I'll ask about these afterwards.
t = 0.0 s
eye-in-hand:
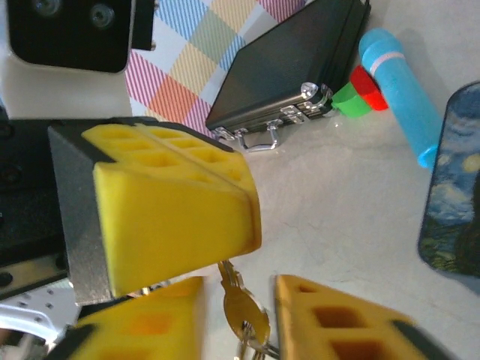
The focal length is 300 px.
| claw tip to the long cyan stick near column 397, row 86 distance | 291 mm. |
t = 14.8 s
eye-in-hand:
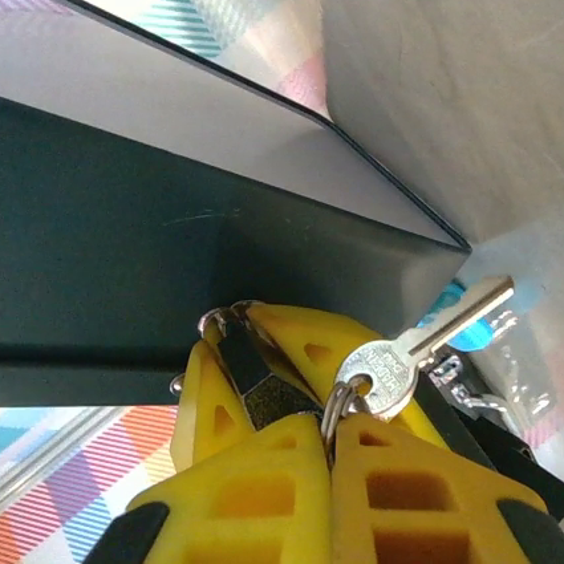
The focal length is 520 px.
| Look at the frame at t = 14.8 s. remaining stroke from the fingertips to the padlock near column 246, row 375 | 20 mm. |
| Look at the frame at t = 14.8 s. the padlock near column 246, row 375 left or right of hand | Left. |
